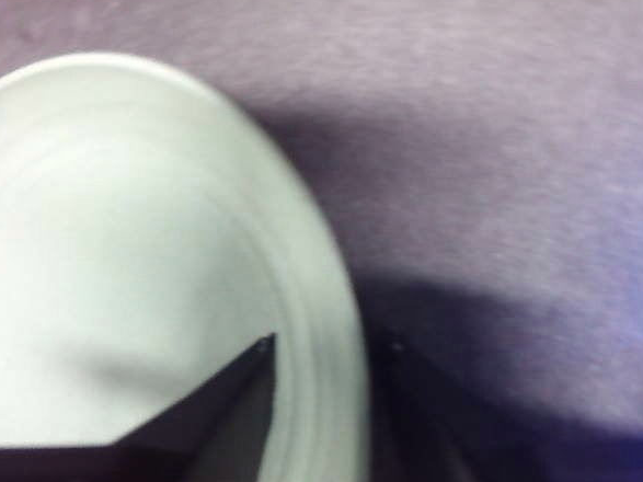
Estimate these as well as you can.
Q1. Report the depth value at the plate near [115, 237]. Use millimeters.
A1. I'd say 162mm.

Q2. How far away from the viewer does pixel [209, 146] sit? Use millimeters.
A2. Looks like 147mm.

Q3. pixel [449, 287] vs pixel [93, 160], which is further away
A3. I think pixel [93, 160].

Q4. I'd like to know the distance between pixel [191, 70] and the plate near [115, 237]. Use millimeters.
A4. Approximately 61mm.

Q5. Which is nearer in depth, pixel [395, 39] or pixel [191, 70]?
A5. Going with pixel [395, 39].

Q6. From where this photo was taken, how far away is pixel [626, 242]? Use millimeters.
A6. About 115mm.

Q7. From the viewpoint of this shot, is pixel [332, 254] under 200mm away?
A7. yes

